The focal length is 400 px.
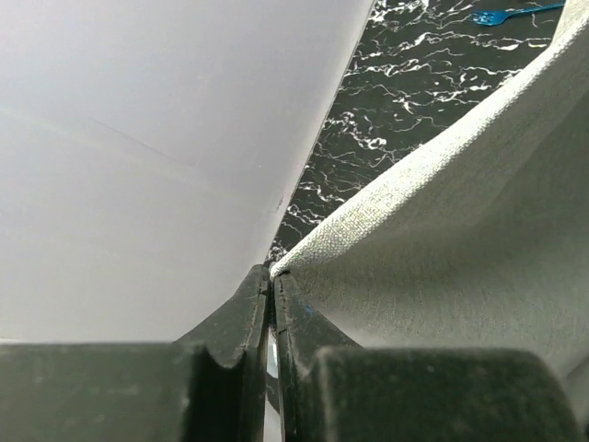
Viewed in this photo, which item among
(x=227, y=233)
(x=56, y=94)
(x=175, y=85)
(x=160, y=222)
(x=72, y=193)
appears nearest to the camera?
(x=56, y=94)

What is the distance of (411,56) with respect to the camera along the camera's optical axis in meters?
0.787

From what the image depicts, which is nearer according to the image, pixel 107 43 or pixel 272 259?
pixel 107 43

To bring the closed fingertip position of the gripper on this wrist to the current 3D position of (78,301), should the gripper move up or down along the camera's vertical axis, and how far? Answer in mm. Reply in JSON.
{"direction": "down", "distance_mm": 136}

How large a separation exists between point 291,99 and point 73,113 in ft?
1.465

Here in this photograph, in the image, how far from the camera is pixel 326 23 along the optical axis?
0.893m

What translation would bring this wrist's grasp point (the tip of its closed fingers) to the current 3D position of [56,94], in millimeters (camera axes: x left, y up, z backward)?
(388, 231, -495)

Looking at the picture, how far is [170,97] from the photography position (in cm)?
74.8

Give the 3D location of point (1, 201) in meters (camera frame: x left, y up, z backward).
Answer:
(0.487, 0.033, -0.635)

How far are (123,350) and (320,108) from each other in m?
0.945

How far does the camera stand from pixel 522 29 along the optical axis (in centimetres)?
63.6

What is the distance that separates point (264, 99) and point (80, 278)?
52.0 centimetres

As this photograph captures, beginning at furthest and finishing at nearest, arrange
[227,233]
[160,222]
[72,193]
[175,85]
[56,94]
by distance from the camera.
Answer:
1. [227,233]
2. [160,222]
3. [175,85]
4. [72,193]
5. [56,94]

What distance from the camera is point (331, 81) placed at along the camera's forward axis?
3.059ft

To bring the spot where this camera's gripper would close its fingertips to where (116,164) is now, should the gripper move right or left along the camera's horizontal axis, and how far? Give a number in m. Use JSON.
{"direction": "left", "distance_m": 0.322}

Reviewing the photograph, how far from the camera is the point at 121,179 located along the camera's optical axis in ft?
2.418

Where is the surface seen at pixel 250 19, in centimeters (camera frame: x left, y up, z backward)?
(8.8, 40.3, -79.5)

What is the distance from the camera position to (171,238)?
32.44 inches

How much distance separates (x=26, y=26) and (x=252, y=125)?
430mm

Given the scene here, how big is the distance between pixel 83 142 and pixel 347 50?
2.005 ft

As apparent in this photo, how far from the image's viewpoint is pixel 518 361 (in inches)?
1.36

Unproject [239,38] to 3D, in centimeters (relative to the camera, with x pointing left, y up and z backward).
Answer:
(11.0, 36.5, -79.2)

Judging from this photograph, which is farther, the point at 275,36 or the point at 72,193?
the point at 275,36

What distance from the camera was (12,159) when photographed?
63.1 centimetres

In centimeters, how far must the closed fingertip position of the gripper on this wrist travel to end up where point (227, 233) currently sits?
76.1

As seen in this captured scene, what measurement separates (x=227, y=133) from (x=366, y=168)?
29.5cm

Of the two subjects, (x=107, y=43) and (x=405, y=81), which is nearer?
(x=107, y=43)
